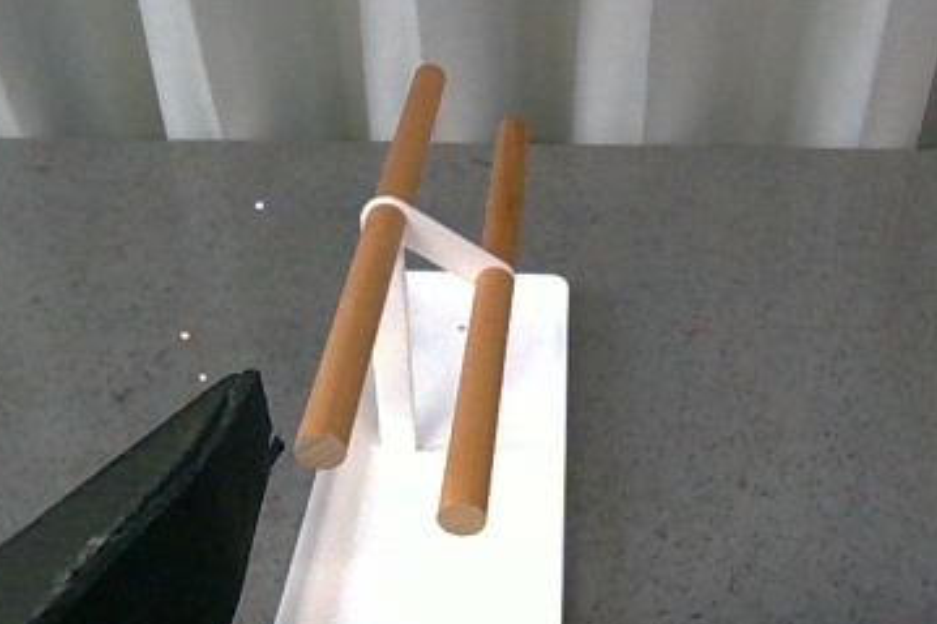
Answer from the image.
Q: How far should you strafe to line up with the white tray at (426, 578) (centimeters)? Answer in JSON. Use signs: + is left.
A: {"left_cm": 7.2}
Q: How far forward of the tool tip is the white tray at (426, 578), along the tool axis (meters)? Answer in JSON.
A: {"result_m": 0.207}
